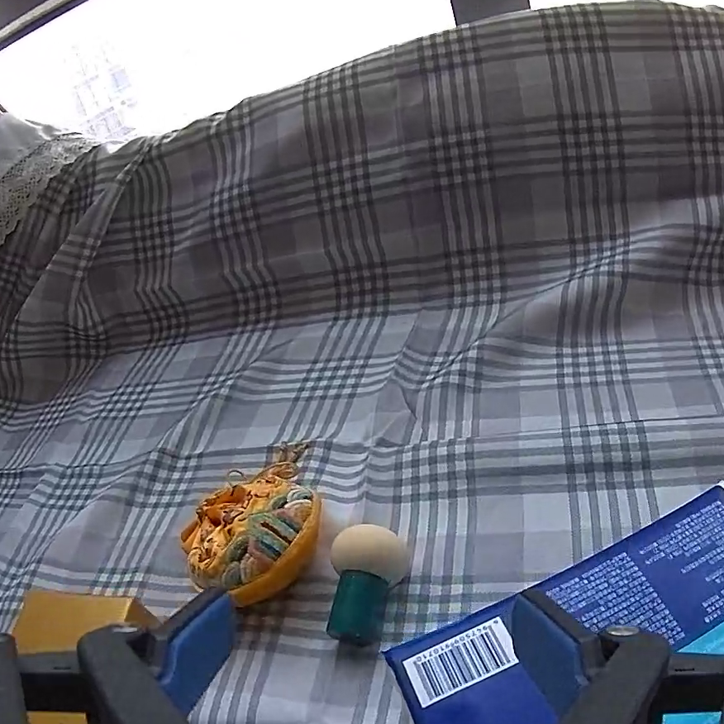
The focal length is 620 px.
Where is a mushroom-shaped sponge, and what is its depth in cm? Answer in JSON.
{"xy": [369, 559], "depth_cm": 29.5}
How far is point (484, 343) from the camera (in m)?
0.418
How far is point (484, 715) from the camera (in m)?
0.198
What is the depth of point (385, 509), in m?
0.352
